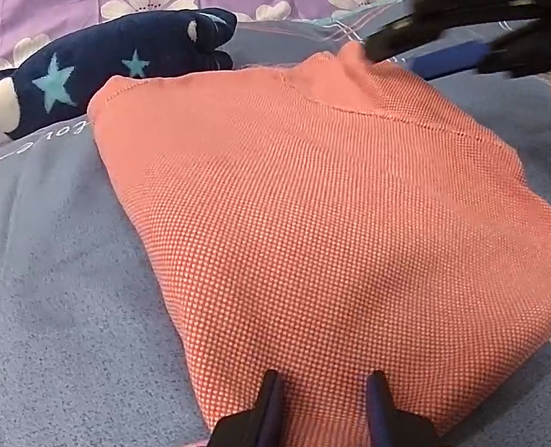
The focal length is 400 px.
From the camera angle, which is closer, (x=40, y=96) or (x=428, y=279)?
(x=428, y=279)

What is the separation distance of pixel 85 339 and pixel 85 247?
0.180 ft

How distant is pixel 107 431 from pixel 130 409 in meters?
0.01

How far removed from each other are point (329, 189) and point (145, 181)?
76 mm

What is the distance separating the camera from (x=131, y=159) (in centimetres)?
17.5

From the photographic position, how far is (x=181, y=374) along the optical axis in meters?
0.12

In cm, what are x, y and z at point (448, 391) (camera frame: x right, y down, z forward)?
(5.2, 5.0, 10.3)

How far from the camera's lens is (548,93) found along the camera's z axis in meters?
0.36

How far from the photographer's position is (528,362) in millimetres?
118

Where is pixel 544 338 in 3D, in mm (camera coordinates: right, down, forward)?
(97, 39, 115)

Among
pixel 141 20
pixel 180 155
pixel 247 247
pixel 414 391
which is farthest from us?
pixel 141 20

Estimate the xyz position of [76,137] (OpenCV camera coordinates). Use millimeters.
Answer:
(-154, -70, 273)

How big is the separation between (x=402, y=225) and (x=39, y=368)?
15.0cm

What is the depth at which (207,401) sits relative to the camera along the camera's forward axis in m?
0.10

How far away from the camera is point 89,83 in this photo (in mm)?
331

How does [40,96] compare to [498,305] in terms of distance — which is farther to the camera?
[40,96]

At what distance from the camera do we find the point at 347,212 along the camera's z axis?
0.15 m

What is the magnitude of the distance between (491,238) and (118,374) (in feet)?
0.51

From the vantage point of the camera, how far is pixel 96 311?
0.14 meters

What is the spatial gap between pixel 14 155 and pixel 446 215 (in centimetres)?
30.8

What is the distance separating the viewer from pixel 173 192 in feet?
0.49

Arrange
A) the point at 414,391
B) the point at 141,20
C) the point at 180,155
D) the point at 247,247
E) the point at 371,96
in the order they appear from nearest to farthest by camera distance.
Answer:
the point at 414,391 < the point at 247,247 < the point at 180,155 < the point at 371,96 < the point at 141,20

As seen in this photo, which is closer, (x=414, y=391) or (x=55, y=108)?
(x=414, y=391)
